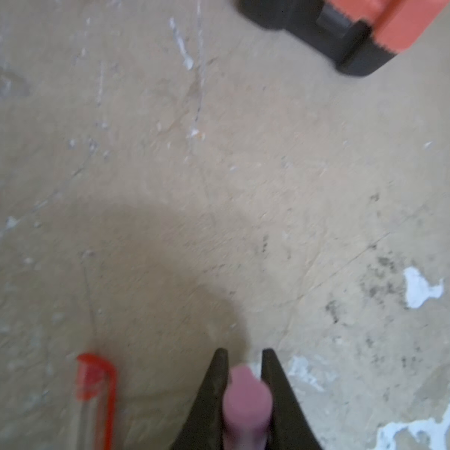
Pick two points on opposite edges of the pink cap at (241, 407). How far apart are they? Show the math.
Physical size ~ 1.3 cm
Endpoints: (222, 407), (272, 407)
Size in the image = 272 - 222 = 50 px
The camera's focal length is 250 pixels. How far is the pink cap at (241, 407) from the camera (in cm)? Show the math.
Depth = focal length * physical size / size in the image = 250 * 1.3 / 50 = 6.5 cm
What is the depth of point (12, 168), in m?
0.092
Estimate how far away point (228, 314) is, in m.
0.106
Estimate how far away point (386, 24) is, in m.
0.113
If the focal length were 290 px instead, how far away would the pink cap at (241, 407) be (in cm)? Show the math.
Depth = focal length * physical size / size in the image = 290 * 1.3 / 50 = 7.5 cm
